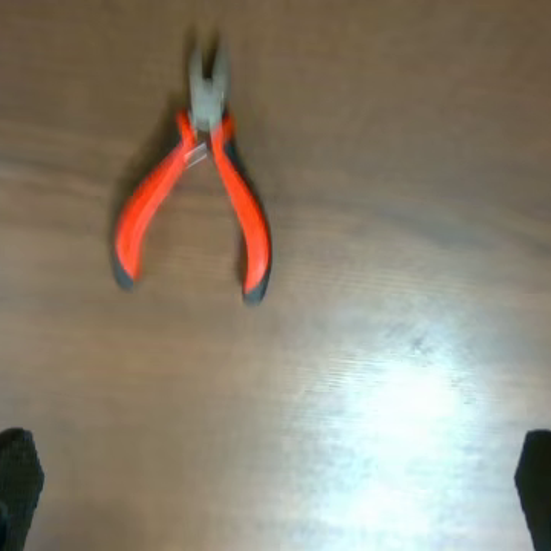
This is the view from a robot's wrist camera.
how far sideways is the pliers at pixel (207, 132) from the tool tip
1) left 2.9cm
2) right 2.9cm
1)
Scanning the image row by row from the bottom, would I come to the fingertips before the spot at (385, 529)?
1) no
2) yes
1)
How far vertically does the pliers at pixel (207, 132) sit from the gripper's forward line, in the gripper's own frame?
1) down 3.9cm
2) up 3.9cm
2)
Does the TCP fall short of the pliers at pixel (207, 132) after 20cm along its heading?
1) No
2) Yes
1)
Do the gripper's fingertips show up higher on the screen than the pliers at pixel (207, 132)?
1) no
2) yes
1)
